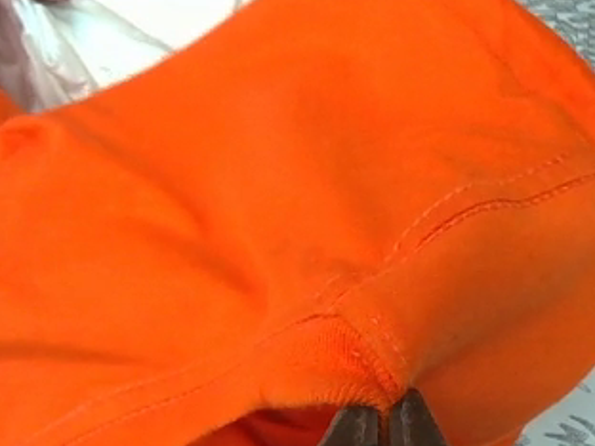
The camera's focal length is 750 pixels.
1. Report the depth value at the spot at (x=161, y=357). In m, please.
0.181m
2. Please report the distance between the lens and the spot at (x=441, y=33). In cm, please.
18.7cm
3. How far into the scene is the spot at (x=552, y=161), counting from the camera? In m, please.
0.153m
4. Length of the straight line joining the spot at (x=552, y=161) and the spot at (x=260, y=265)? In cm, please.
6.7cm
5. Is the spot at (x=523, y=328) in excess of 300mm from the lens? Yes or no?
No
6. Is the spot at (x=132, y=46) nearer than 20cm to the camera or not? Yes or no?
No
